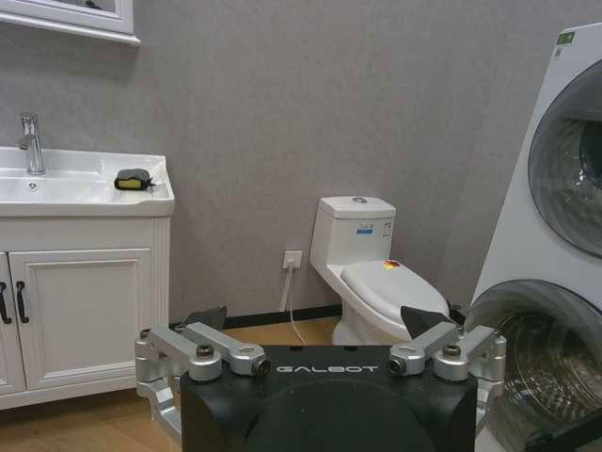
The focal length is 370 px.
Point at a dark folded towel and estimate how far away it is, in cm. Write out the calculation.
Pixel: (134, 179)
Endpoints: (115, 179), (151, 179)
Size in the image = 151 - 115 = 36 px
True size: about 10.7 cm
Depth = focal length * true size / size in the image = 370 * 10.7 / 36 = 110.0 cm
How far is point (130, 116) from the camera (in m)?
1.30
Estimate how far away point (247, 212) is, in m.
1.61
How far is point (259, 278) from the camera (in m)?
1.75
